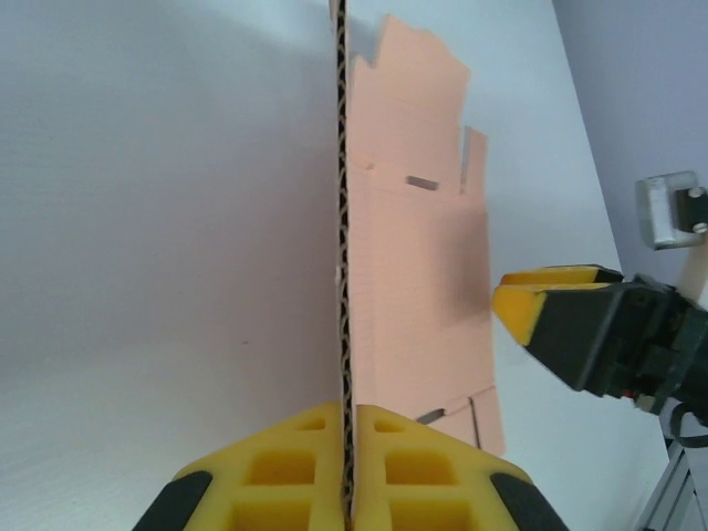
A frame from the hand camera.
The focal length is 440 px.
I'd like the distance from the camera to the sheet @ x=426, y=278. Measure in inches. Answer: 11.1 inches
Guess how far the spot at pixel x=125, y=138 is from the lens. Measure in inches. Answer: 7.2 inches
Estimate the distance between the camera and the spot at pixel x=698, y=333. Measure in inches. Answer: 8.4 inches
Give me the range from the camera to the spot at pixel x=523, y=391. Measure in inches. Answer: 14.6 inches
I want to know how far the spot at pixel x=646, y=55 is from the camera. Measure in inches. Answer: 23.4 inches
